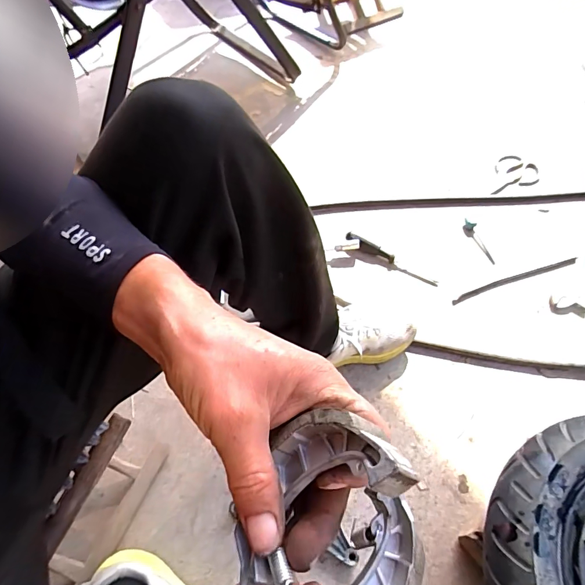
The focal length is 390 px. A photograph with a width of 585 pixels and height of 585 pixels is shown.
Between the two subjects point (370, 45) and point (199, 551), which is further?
point (370, 45)

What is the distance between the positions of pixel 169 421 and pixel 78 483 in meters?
0.188

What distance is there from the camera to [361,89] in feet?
5.013

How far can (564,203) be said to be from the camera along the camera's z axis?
903 millimetres

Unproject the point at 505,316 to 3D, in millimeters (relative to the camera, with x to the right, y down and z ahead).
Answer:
(403, 45, 733)

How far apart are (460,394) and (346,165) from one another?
1446 mm

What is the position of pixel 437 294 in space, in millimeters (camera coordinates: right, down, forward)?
(288, 5, 769)

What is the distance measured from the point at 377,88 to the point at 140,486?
5.115ft

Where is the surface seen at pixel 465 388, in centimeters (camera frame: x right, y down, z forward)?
(29.6, 16.4, 66.6)

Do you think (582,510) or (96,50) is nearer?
(582,510)

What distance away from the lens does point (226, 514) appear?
1.876ft

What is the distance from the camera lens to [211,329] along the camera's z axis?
0.671 feet

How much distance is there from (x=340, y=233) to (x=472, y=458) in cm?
47.6

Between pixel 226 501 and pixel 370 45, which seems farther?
pixel 370 45

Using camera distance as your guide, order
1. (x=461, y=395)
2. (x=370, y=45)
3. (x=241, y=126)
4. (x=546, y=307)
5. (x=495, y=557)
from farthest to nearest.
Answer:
(x=370, y=45), (x=546, y=307), (x=461, y=395), (x=495, y=557), (x=241, y=126)

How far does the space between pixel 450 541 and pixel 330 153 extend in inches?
64.61

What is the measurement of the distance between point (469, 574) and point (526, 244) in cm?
63.6

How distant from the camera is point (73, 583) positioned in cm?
52.8

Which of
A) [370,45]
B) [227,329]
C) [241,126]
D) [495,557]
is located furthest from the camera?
[370,45]

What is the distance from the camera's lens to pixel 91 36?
2.472ft

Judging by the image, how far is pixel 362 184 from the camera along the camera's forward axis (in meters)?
1.911

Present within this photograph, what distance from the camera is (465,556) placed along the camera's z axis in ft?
1.769

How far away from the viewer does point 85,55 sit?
0.793 metres
